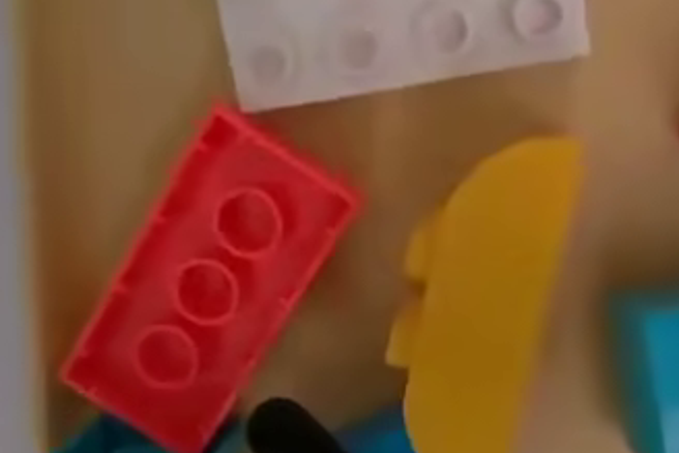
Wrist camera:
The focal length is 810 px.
<question>Hey, can you tell me if the red brick at pixel 205,284 is wider than 3 inches?</question>
<answer>No</answer>
<question>Should the red brick at pixel 205,284 be slid right or left to be centred horizontally, assuming the camera doesn't move?</question>
<answer>Right</answer>
